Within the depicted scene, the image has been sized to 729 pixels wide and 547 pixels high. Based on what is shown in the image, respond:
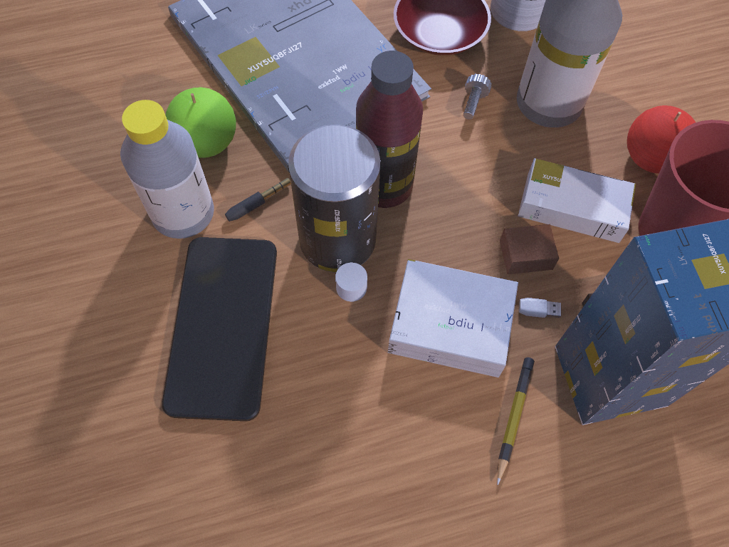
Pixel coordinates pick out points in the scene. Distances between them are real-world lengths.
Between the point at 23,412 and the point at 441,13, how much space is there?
1.754 ft

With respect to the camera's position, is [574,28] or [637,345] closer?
[637,345]

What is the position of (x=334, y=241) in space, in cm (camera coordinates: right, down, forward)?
(-2.3, -2.5, 55.9)

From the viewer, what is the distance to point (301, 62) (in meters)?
0.70

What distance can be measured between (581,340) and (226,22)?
0.46 meters

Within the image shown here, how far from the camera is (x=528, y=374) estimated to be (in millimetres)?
568

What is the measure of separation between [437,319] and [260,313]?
0.468ft

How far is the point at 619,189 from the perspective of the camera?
2.045 feet

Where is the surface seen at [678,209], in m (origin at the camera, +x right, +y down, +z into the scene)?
(0.240, -0.049, 0.555)

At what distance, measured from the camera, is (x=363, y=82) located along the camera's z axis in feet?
2.25

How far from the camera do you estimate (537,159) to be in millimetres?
635

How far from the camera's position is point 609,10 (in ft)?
1.88

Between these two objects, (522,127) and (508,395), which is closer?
(508,395)

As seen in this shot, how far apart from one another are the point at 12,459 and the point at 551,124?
1.760 ft

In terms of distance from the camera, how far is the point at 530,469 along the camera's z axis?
0.54 metres

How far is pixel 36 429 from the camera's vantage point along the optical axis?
552mm

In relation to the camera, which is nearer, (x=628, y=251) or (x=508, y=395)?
(x=628, y=251)
